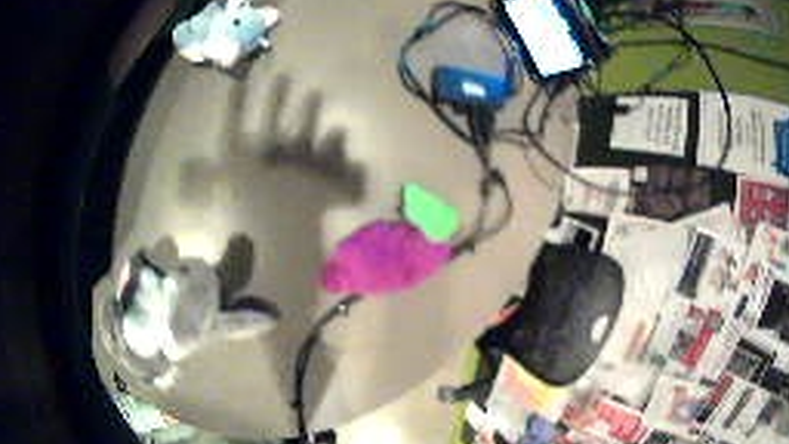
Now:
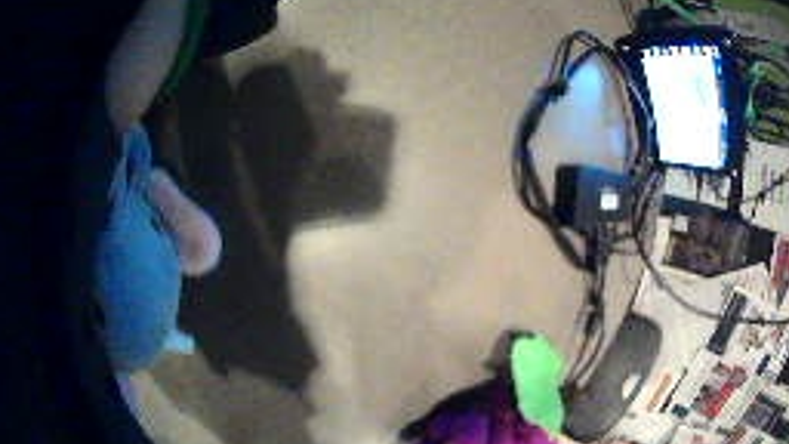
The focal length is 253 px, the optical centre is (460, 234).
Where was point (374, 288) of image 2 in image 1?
[318, 113]
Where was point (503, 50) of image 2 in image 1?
[391, 17]
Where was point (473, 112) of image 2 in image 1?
[370, 45]
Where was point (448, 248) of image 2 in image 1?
[356, 101]
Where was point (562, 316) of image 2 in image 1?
[456, 175]
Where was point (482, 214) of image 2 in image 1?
[375, 88]
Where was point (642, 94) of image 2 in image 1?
[516, 30]
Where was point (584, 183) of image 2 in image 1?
[441, 73]
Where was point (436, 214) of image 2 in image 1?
[350, 85]
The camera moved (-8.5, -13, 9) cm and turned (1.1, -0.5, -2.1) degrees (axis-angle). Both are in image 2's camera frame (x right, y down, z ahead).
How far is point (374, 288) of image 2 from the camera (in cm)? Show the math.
Match in image 1: (318, 113)
Lens distortion: too large to triangulate
Depth ≈ 9.7 cm
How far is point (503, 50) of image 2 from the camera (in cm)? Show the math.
Match in image 1: (391, 17)
Lens distortion: too large to triangulate
Depth ≈ 10.8 cm
